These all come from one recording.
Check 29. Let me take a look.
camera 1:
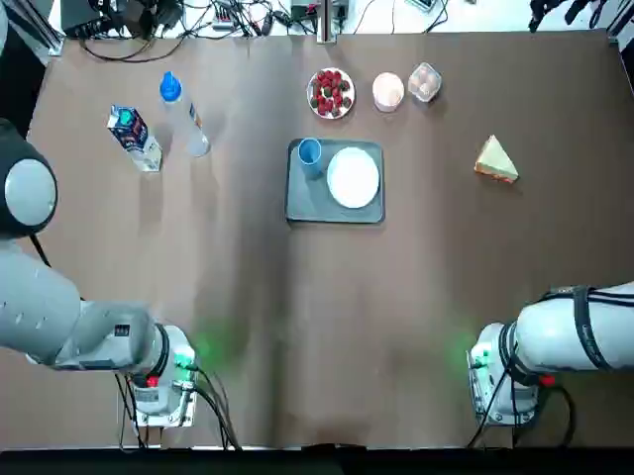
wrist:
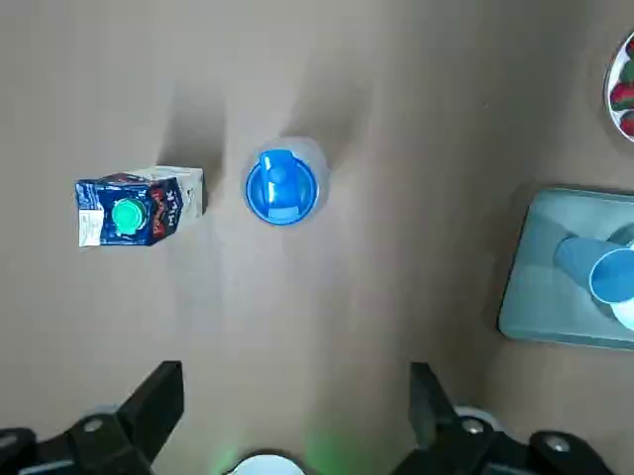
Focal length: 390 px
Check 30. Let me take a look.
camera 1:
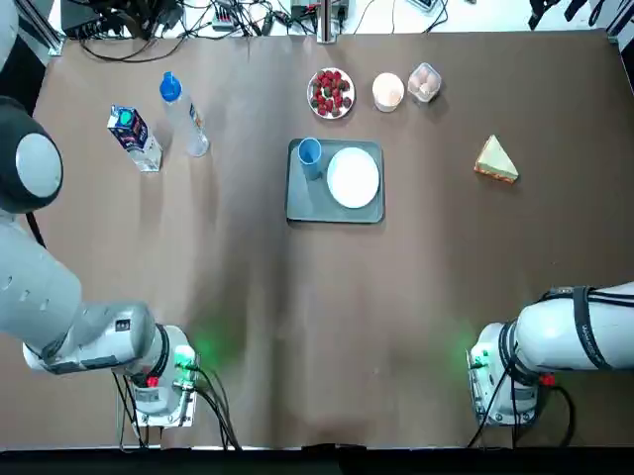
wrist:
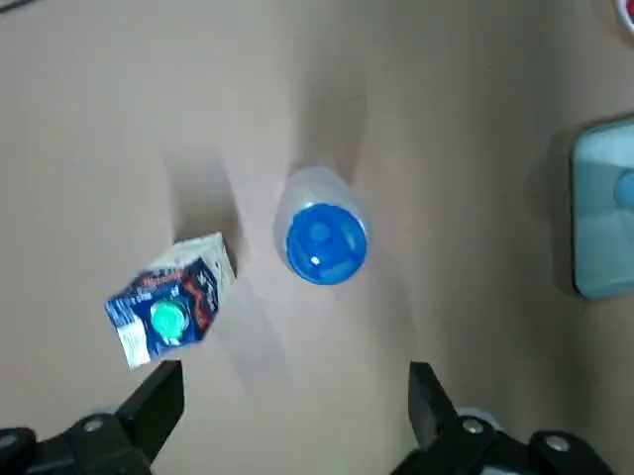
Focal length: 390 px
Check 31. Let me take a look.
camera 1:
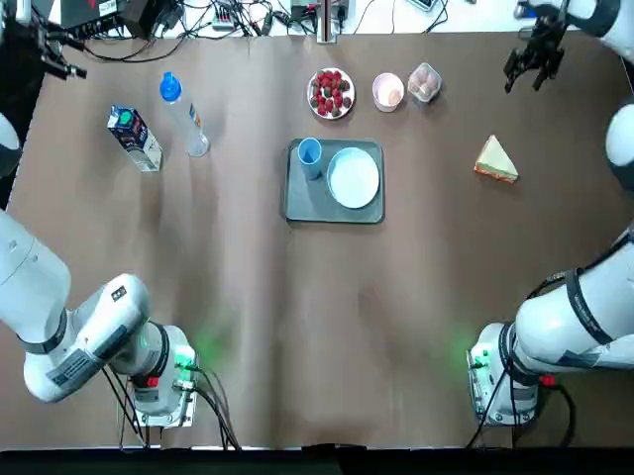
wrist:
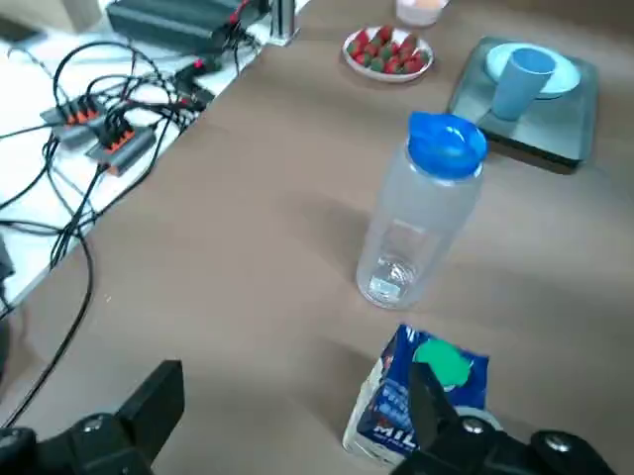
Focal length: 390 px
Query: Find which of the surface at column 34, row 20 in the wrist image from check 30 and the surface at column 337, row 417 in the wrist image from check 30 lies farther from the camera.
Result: surface at column 337, row 417 in the wrist image from check 30
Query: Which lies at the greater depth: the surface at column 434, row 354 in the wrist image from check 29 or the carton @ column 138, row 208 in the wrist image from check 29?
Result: surface at column 434, row 354 in the wrist image from check 29
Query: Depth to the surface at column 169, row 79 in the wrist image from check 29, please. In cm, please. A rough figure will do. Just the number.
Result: 54
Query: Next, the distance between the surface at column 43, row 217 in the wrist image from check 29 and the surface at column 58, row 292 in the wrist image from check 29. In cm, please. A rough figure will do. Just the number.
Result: 13
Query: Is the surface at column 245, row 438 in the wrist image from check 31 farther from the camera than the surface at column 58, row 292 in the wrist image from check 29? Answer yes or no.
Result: no
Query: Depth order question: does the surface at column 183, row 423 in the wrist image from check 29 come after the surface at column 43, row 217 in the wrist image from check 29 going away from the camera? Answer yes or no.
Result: yes
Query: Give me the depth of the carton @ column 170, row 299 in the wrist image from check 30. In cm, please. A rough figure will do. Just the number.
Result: 36
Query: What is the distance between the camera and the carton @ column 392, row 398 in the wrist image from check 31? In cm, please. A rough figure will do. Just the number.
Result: 26
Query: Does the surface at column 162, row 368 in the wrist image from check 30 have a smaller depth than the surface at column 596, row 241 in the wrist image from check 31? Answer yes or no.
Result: yes
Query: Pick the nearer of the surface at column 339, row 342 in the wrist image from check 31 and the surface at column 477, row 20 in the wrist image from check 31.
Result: surface at column 339, row 342 in the wrist image from check 31
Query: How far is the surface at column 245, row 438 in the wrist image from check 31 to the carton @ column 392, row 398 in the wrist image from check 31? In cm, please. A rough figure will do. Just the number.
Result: 21
